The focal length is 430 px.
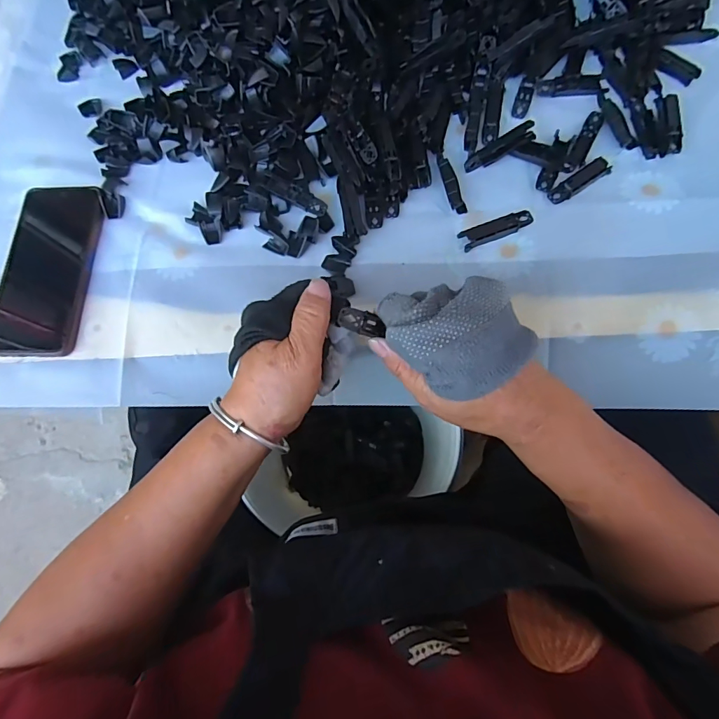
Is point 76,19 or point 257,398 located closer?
point 257,398

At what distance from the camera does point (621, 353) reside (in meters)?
0.352

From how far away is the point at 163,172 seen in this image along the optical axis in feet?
1.381

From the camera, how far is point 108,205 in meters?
0.408

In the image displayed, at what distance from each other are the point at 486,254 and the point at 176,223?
0.935 ft

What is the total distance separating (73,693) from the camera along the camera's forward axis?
0.203 metres

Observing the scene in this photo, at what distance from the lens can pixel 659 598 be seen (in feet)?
0.942

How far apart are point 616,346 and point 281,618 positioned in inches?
12.34

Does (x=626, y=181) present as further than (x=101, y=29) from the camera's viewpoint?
No

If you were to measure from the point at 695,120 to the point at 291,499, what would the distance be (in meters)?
0.685

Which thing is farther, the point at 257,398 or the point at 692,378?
the point at 692,378

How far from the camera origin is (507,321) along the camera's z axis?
10.90 inches

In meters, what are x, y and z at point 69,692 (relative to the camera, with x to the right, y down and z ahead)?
(-0.134, 0.154, 0.204)

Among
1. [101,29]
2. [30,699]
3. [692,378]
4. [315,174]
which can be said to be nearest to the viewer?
[30,699]

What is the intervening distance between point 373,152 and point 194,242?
18.1 centimetres

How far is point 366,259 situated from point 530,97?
224 mm

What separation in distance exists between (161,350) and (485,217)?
0.307 metres

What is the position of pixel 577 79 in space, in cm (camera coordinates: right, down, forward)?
(20.9, -26.9, 40.9)

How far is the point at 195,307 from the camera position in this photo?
378 millimetres

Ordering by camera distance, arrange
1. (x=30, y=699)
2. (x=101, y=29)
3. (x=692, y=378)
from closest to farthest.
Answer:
1. (x=30, y=699)
2. (x=692, y=378)
3. (x=101, y=29)

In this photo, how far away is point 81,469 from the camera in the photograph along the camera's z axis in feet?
2.718

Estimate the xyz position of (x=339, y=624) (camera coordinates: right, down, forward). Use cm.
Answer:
(-1.0, 13.7, 22.8)

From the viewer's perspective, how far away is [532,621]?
0.780 ft
